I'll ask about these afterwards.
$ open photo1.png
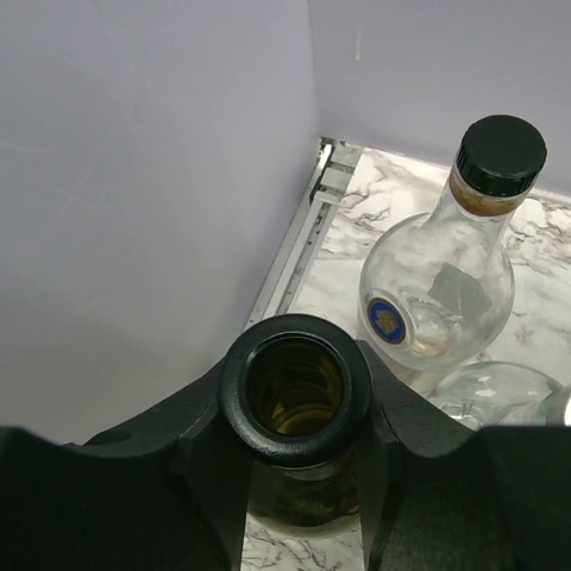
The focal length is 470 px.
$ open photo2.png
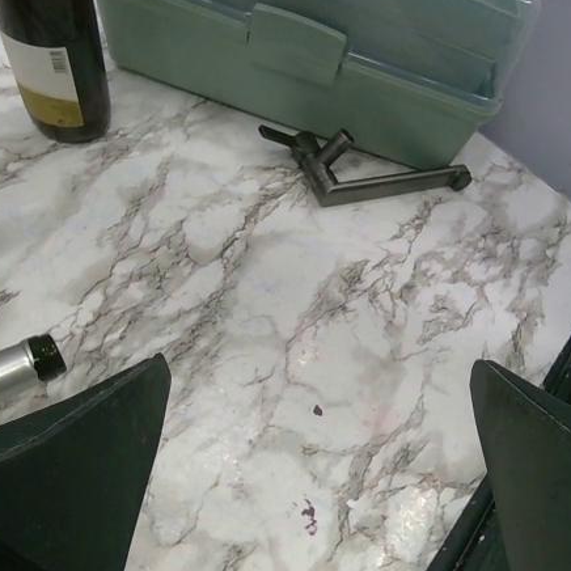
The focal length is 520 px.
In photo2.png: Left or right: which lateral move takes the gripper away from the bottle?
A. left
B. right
B. right
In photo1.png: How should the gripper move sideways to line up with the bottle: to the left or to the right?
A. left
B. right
B. right
